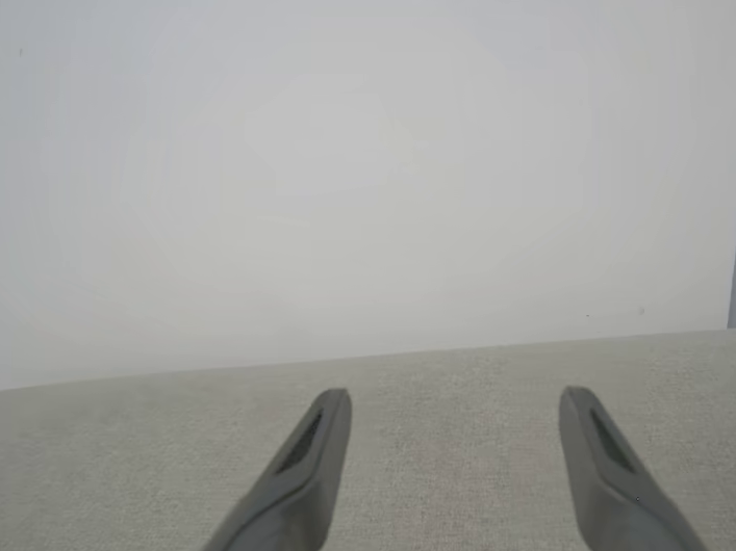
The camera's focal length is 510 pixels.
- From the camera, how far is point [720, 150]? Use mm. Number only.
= 520
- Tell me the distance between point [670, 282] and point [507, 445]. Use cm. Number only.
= 39.9
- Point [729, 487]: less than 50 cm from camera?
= Yes.
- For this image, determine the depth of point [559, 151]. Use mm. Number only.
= 558
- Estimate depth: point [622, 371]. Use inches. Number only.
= 14.3
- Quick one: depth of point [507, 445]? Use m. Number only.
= 0.310
